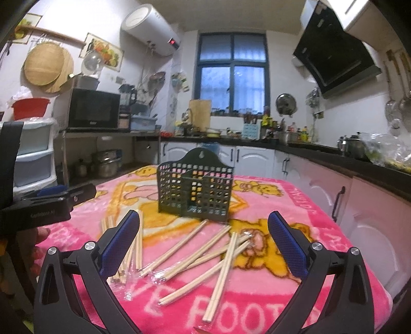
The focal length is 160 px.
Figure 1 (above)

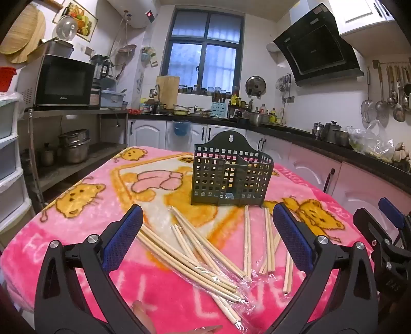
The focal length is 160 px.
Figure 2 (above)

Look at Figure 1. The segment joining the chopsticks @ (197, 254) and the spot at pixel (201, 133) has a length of 1.93 metres.
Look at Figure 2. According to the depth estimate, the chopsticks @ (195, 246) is 0.21 metres from the camera.
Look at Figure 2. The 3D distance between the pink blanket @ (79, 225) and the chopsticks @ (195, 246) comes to 0.21 metres.
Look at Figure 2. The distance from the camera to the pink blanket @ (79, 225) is 0.20 metres.
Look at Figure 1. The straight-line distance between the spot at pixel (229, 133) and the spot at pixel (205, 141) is 0.50 metres.
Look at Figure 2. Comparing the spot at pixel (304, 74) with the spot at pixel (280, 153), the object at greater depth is the spot at pixel (304, 74).
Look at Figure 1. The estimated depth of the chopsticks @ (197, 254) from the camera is 0.23 metres.
